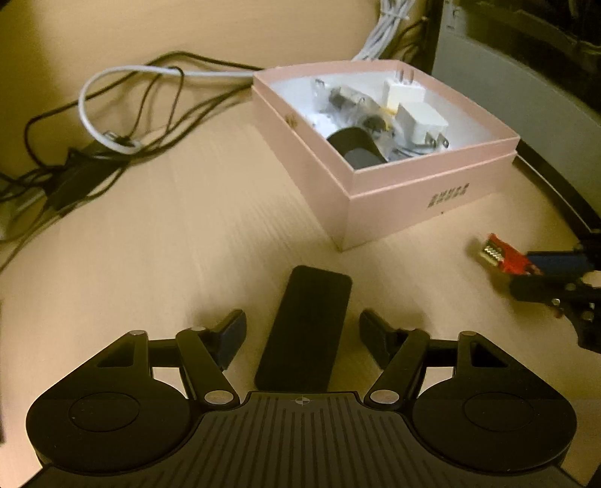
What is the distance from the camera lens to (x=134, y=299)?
177 millimetres

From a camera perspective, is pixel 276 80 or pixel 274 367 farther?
pixel 276 80

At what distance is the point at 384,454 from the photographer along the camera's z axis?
0.043 meters

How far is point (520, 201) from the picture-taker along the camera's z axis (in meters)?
0.231

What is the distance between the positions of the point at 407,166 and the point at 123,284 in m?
0.215

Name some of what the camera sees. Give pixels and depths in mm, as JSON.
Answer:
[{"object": "red lighter", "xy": [507, 257], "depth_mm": 153}, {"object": "black adapter", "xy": [75, 180], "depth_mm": 226}, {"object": "flat black slab", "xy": [305, 330], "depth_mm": 163}, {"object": "pink box", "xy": [398, 188], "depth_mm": 163}]

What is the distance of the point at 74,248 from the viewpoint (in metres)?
0.205

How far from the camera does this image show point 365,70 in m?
0.288

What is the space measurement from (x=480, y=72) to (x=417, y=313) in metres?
0.315

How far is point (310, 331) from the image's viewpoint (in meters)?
0.163

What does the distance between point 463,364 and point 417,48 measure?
472mm

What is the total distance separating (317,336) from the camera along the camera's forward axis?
161mm

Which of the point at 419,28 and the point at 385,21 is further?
the point at 419,28

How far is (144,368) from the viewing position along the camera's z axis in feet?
0.218

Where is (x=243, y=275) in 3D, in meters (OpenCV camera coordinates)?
(-0.037, 0.019, 0.188)

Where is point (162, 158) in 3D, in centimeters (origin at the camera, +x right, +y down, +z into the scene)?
(-15.1, -9.8, 27.5)

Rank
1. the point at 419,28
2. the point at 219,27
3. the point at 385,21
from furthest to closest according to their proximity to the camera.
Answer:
the point at 419,28
the point at 385,21
the point at 219,27

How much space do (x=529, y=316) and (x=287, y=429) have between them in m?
0.209
